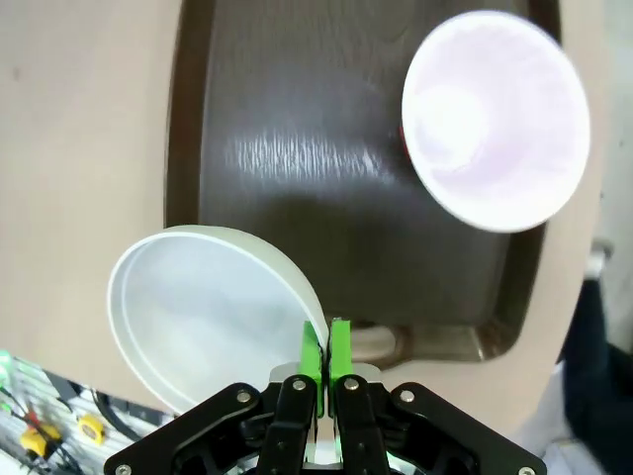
farther from camera (the pale grey bowl seen at (207, 317) vs point (550, 404)):
point (550, 404)
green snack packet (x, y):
not visible
viewer distance to point (500, 149):
8.8 inches
